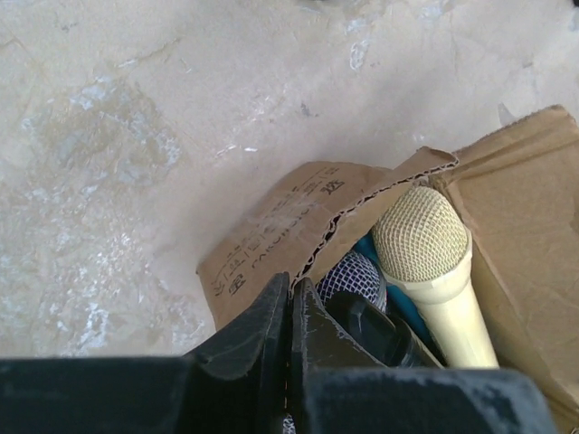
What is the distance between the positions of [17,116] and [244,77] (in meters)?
0.147

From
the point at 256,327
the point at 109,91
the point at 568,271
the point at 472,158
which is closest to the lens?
the point at 256,327

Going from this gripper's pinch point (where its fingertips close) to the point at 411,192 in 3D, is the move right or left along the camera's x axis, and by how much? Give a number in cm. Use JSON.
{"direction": "right", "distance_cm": 5.8}

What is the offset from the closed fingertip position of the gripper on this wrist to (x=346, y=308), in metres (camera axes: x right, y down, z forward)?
(0.027, 0.022, 0.050)

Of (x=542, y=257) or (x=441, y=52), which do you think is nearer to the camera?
(x=542, y=257)

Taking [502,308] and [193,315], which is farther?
[193,315]

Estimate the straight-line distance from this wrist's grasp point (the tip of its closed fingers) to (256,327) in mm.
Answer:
58

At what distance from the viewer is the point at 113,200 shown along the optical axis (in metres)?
0.278

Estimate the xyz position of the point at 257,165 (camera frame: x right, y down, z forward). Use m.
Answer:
(-0.024, -0.040, 0.302)

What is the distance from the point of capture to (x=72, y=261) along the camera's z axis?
27.8 cm

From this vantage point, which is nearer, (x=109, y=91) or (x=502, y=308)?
(x=502, y=308)

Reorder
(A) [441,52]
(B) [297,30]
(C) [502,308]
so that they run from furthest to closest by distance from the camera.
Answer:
(A) [441,52] → (B) [297,30] → (C) [502,308]

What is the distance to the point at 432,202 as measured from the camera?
187 mm

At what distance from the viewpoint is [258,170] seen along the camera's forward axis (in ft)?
0.993

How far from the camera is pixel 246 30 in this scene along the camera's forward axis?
283 millimetres

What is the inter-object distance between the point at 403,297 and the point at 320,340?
0.162 m

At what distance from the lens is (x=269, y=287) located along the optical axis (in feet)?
0.413

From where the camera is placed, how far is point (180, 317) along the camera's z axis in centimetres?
30.6

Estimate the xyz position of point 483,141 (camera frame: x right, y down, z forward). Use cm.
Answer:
(9.6, -3.7, 18.6)

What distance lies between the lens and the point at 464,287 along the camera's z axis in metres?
0.215

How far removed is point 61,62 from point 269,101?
137mm

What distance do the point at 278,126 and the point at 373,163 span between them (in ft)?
0.288

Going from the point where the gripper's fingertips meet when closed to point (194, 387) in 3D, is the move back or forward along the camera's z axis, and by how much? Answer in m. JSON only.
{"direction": "back", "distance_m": 0.111}

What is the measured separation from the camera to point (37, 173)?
263mm

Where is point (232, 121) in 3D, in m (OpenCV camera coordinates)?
(-0.042, -0.070, 0.291)

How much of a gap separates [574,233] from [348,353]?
18.9 centimetres

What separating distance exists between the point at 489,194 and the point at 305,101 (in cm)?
16.0
